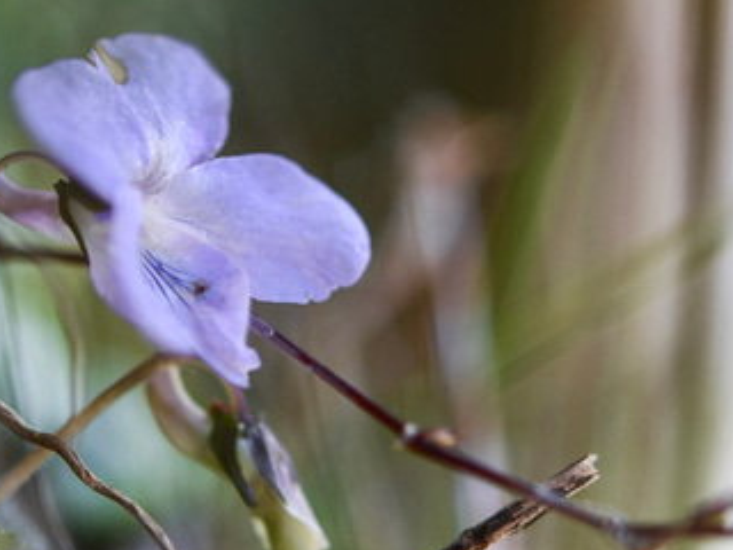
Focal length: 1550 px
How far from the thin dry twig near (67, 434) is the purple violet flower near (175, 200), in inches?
roughly 0.6 in
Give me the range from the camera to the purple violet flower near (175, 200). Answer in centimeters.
roughly 9.1 cm
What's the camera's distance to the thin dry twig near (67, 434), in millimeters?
roughly 95 mm
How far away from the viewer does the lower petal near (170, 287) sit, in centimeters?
roughly 8.7 cm
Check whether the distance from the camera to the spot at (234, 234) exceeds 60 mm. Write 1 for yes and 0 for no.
1
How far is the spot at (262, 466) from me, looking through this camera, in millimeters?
roughly 93 mm
